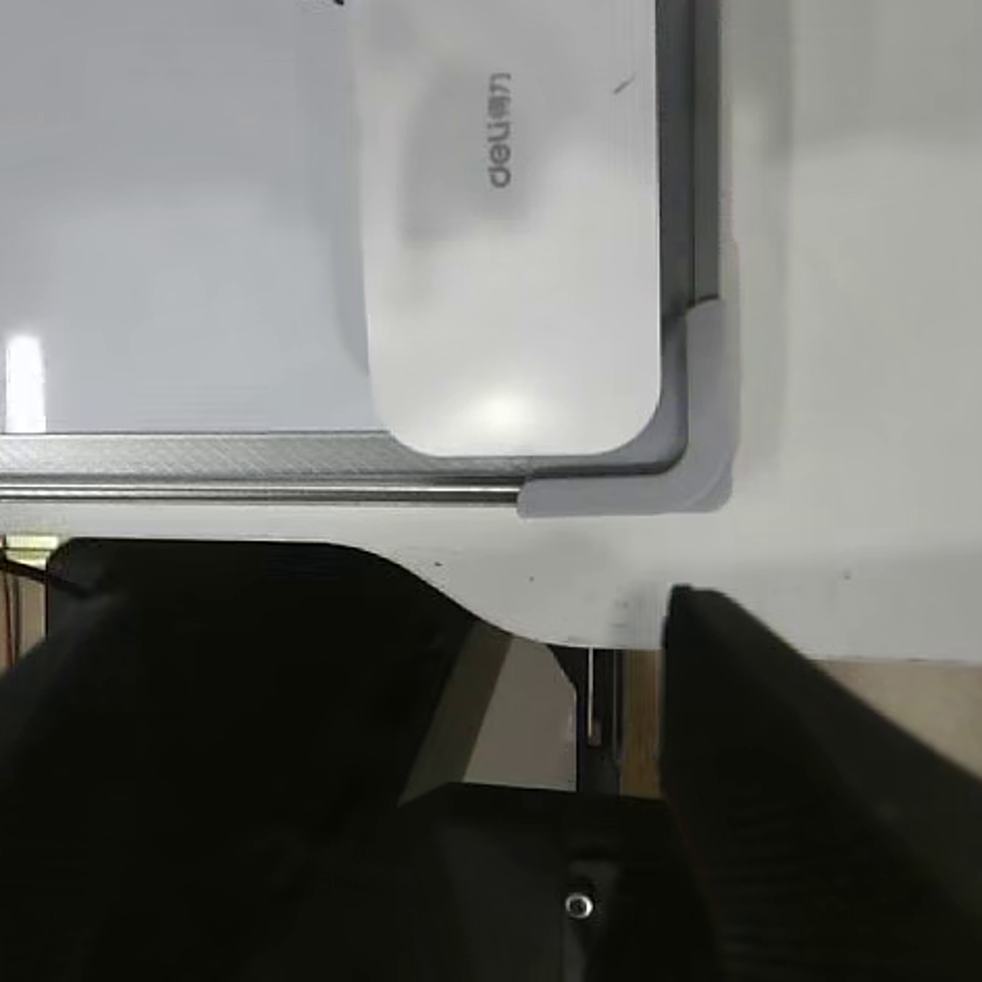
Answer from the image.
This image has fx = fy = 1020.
[request] Where, right or left, would the blackboard located at 48,234 be in a top-bottom flipped copy of the picture?
[reply] Left.
[request] If I poke the blackboard located at 48,234 on its right side, will it slide toward the centre of the photo?
[reply] No.
